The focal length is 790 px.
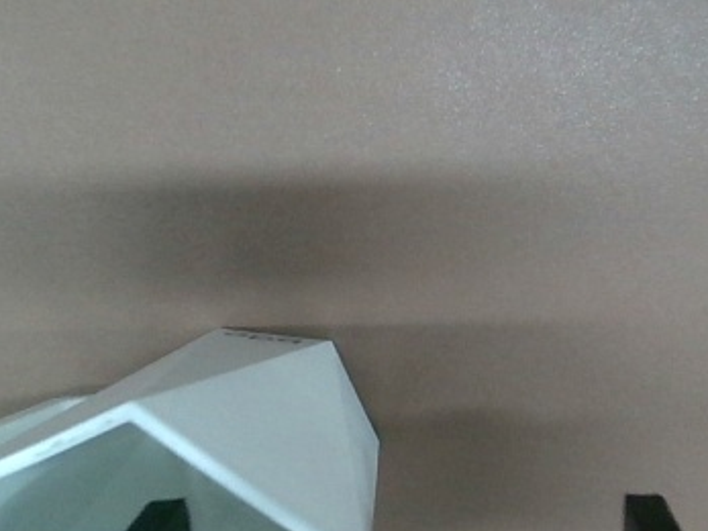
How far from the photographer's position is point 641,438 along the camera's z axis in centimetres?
21.3

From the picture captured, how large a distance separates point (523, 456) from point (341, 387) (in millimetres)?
56

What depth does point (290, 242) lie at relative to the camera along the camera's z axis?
21.8 centimetres

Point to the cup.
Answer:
(221, 483)

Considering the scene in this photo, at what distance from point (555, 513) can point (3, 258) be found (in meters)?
0.17

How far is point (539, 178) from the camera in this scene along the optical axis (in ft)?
0.67

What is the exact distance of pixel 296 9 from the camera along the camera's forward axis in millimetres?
208

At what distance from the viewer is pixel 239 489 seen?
0.429ft

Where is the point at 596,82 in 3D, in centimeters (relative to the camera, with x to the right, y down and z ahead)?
(6.4, -4.8, 19.9)

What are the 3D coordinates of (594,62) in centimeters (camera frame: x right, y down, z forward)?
(6.3, -5.3, 19.8)

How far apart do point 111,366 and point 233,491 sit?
112mm

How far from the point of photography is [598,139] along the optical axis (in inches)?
7.93

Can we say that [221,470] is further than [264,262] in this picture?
No

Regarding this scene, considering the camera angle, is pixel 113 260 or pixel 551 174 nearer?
pixel 551 174

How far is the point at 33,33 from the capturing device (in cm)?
21.9

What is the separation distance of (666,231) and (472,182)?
54mm

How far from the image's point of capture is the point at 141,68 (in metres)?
0.22

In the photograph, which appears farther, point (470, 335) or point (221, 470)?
point (470, 335)
